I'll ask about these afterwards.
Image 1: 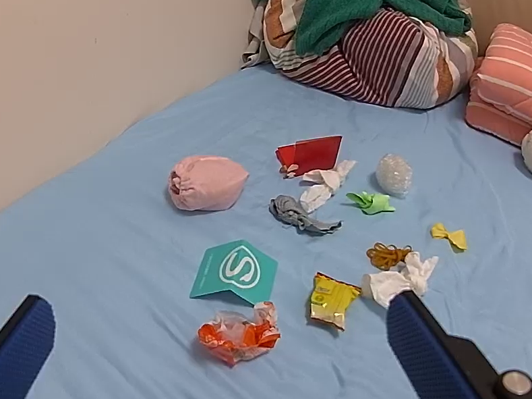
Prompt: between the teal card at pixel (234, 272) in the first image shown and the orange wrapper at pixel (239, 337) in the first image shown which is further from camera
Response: The teal card

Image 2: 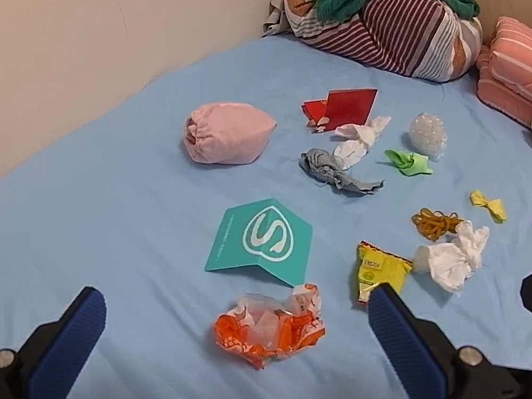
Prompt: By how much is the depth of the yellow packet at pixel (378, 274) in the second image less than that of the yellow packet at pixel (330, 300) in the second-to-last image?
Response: 19.3 cm

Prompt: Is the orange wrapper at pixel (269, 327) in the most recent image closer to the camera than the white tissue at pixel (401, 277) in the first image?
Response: Yes

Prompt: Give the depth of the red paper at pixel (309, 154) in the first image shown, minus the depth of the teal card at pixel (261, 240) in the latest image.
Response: 37.9 cm

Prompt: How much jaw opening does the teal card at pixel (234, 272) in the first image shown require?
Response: 10.8 cm

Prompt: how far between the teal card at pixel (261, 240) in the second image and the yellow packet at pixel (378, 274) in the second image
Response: 12.7 cm

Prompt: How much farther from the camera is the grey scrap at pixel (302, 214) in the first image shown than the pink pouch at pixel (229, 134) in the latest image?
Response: 21.3 cm

